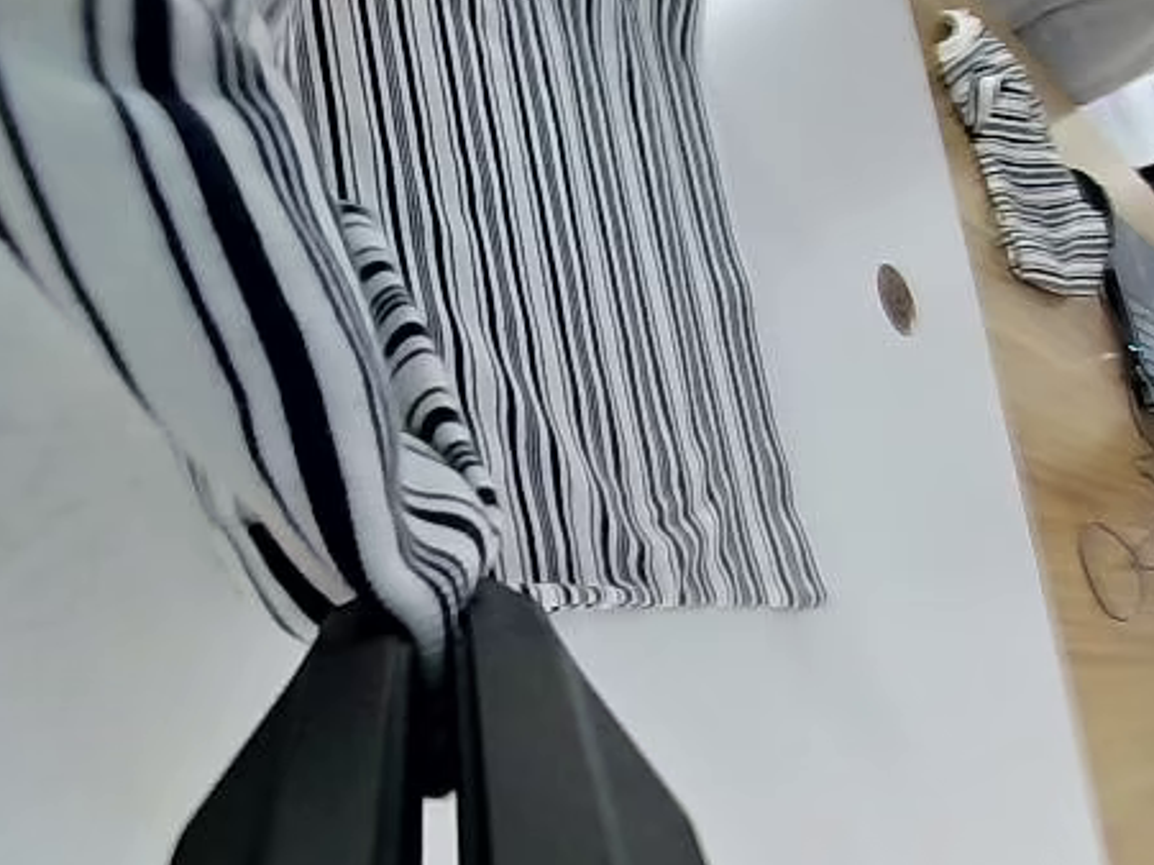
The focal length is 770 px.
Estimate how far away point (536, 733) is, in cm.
6.7
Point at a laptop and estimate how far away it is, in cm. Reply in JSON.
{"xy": [1147, 303], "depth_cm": 72.0}
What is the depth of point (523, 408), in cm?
26.7
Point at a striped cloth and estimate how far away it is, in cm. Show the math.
Location: (1055, 239)
Edges: (979, 21), (1076, 293)
Size in pixels = √((1076 - 979)² + (293 - 21)²) = 289 px
Real size ≈ 23.0 cm
Distance from the camera = focal length · real size / size in pixels = 770 · 23.0 / 289 = 61.3 cm
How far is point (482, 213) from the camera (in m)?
0.275
